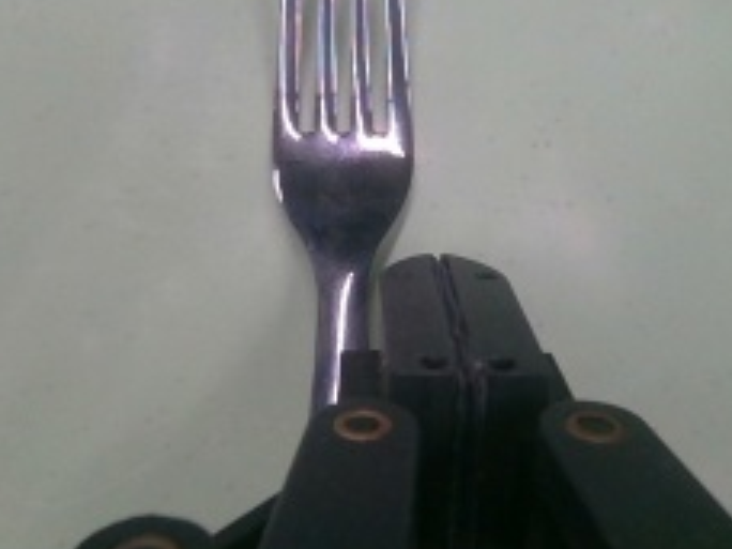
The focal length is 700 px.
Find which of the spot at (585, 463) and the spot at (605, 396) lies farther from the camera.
spot at (605, 396)
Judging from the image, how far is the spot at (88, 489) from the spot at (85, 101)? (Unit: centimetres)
6.7
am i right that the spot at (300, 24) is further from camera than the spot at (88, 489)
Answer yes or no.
Yes
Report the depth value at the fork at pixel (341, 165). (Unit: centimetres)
12.2
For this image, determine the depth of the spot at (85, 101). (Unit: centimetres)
12.5
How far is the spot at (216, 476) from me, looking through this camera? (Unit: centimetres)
10.7
